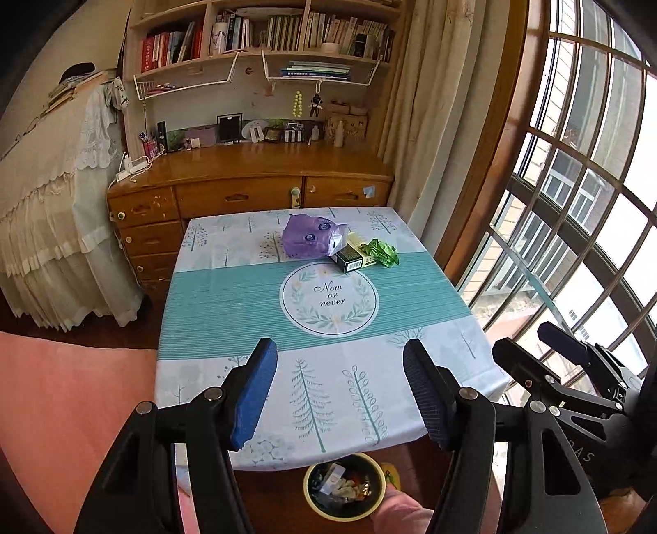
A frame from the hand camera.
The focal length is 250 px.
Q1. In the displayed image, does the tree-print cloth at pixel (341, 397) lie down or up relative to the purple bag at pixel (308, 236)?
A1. Down.

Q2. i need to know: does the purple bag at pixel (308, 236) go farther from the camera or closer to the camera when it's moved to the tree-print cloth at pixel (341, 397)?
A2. Closer.

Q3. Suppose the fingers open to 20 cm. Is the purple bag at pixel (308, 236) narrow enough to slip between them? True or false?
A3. True.

